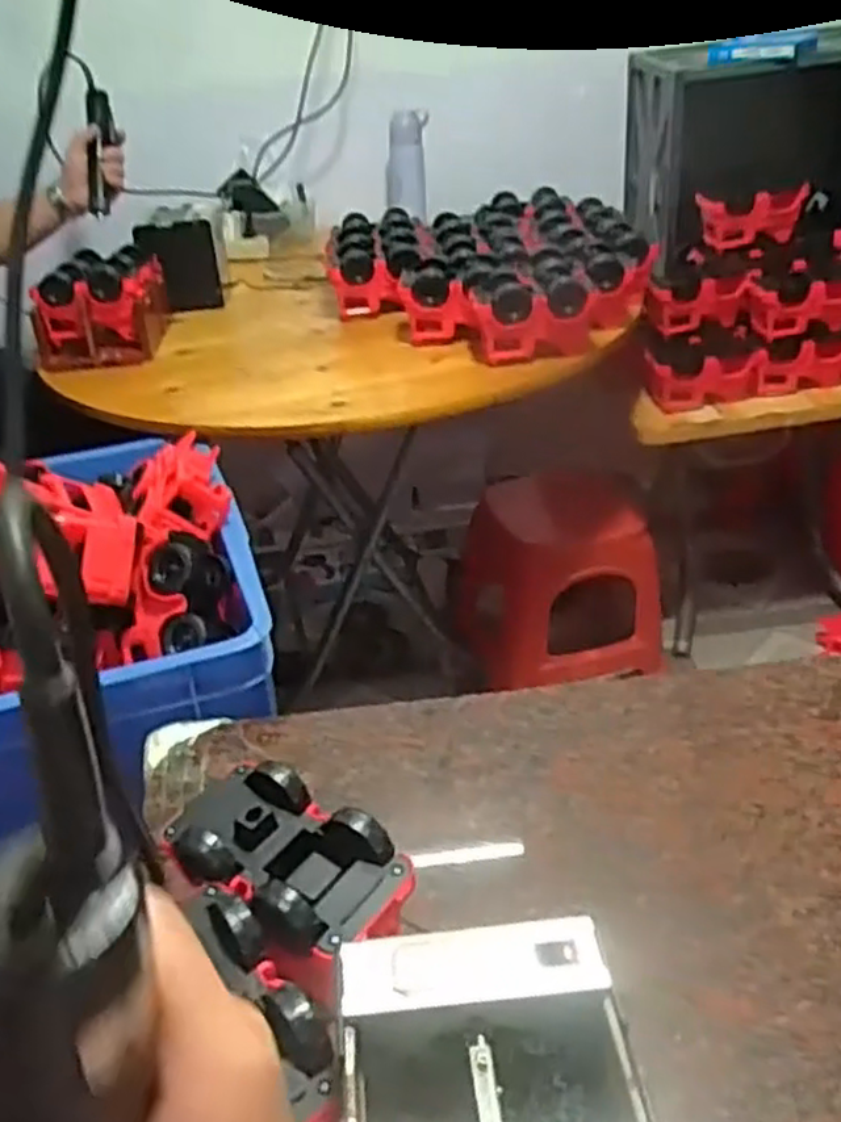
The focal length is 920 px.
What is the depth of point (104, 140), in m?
1.427
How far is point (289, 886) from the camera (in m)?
0.532
